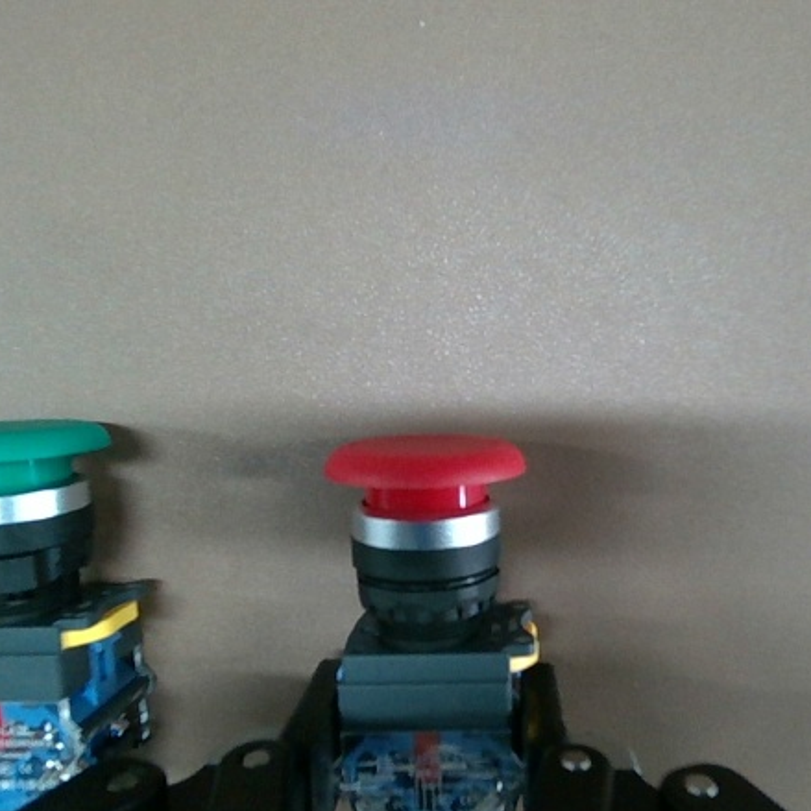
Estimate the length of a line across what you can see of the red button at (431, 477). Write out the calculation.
Physical size ≈ 3.6 cm
Edge pixels: (327, 477), (512, 477)
Size in the image = 512 − 327 = 185 px
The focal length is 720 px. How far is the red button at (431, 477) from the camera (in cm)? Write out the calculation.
Distance from the camera = focal length × physical size ÷ size in the image = 720 × 3.6 ÷ 185 = 14.0 cm
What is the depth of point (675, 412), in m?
0.154
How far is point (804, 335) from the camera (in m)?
0.151
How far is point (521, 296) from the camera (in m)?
0.154
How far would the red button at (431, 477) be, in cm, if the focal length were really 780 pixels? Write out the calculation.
Distance from the camera = focal length × physical size ÷ size in the image = 780 × 3.6 ÷ 185 = 15.2 cm
